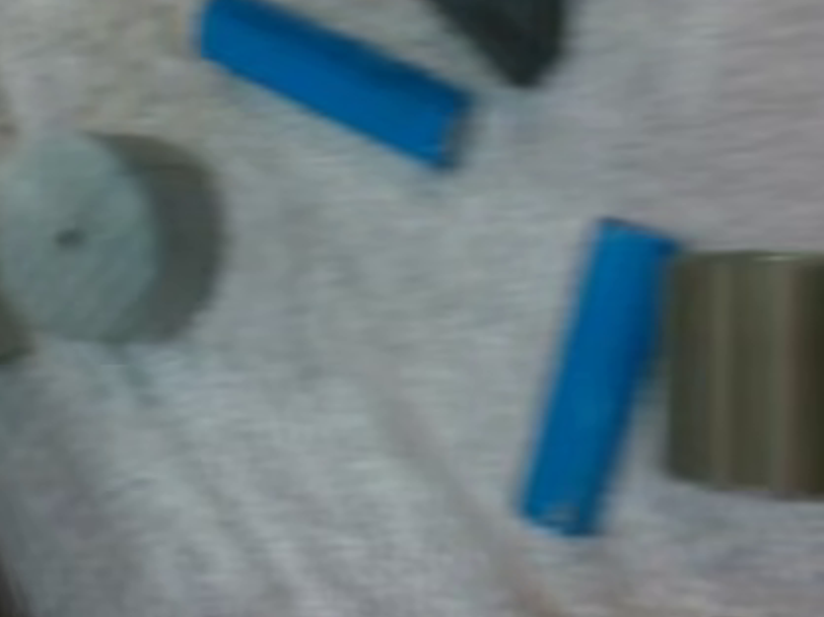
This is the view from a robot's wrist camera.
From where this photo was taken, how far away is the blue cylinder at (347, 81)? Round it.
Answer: ~25 centimetres.
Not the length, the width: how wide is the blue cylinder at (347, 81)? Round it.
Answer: ~2 centimetres.
